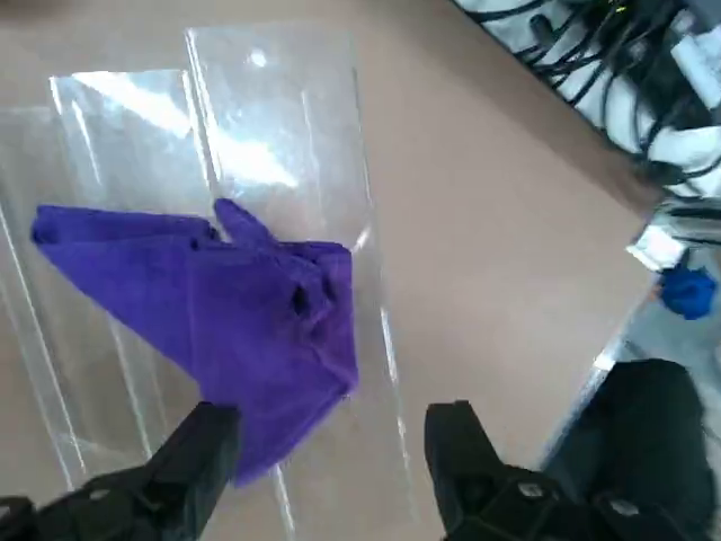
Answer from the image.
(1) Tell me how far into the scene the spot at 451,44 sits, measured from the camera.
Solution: It's about 36.7 centimetres away.
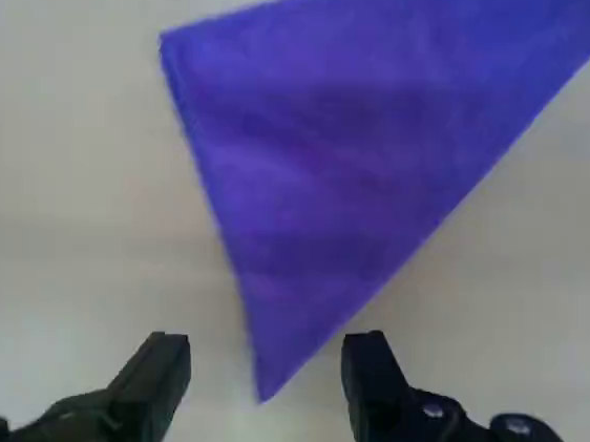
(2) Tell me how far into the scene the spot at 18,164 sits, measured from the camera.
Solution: It's about 28.1 centimetres away.
